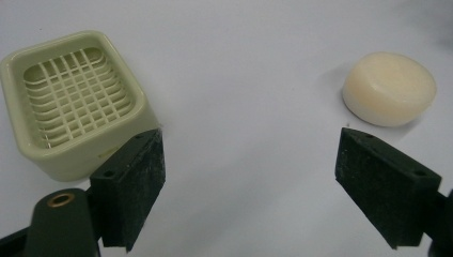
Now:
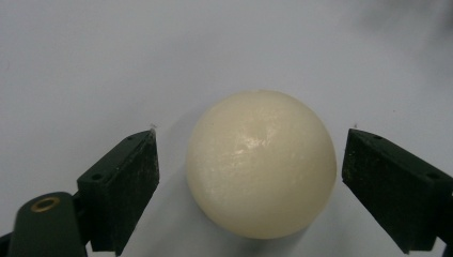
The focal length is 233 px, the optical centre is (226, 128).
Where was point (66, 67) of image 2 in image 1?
[259, 35]
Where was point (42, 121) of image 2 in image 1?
[249, 55]
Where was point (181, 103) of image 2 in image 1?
[328, 63]
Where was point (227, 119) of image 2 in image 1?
[376, 59]
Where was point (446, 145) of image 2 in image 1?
out of view
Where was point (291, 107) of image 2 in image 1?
[410, 61]
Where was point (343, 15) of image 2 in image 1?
[429, 40]
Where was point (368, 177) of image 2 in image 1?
on the gripper
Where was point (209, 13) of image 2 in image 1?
[341, 25]
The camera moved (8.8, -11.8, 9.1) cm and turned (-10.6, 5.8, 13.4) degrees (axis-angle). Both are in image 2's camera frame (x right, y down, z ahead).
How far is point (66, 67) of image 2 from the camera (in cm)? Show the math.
Same point in image 1: (259, 35)
Lens distortion: small
Corrected for the turn = (259, 35) rotated by (10.6, -5.8, -13.4) degrees = (208, -22)
Disparity in x = 208 - 66 = 142 px
Pixels from centre = 208 - 226 = -18 px
Depth = (focal length × move right - pixels from centre × move ahead) / disparity = (233 × 8.8 - (-18) × 9.1) / 142 = (2050.4 - (-163.8)) / 142 = 2214.2 / 142 = 15.6 cm
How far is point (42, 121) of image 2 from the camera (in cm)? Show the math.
Same point in image 1: (249, 55)
Lens distortion: small
Corrected for the turn = (249, 55) rotated by (10.6, -5.8, -13.4) degrees = (202, 4)
Disparity in x = 202 - 42 = 160 px
Pixels from centre = 202 - 226 = -24 px
Depth = (focal length × move right - pixels from centre × move ahead) / disparity = (233 × 8.8 - (-24) × 9.1) / 160 = (2050.4 - (-218.4)) / 160 = 2268.8 / 160 = 14.2 cm
